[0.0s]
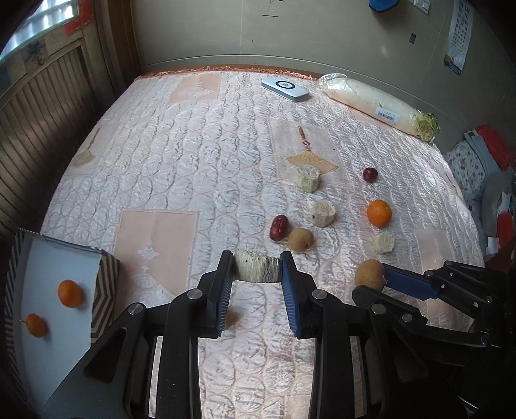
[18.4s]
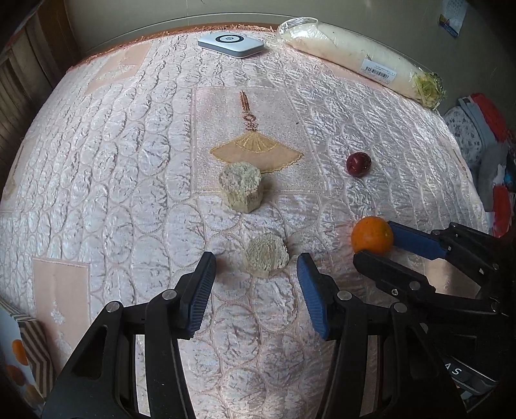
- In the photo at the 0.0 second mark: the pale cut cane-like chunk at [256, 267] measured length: 2.5 cm
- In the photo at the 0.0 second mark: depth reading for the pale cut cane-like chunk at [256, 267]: 10.4 cm
